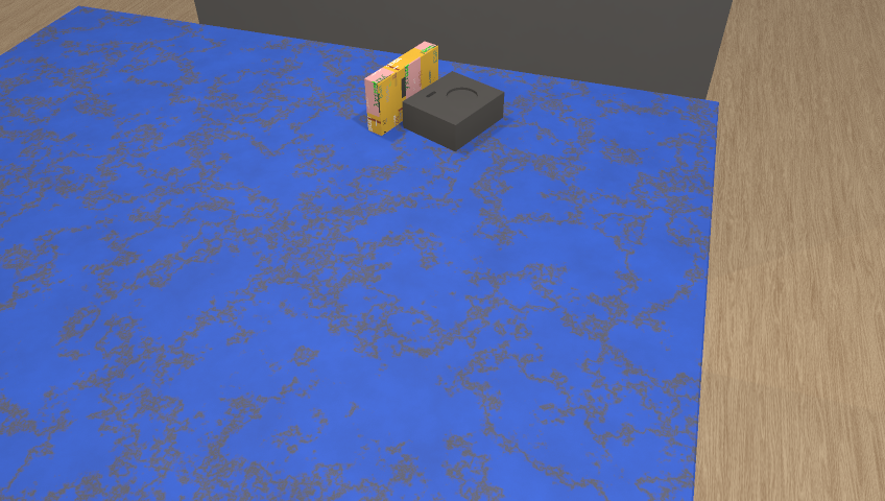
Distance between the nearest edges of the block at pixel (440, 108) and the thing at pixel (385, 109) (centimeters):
1
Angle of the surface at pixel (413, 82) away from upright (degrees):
0
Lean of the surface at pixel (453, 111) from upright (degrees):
90
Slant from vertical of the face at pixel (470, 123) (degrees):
1
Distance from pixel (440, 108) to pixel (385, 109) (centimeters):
7
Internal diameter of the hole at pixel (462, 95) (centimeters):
4
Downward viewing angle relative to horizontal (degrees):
42
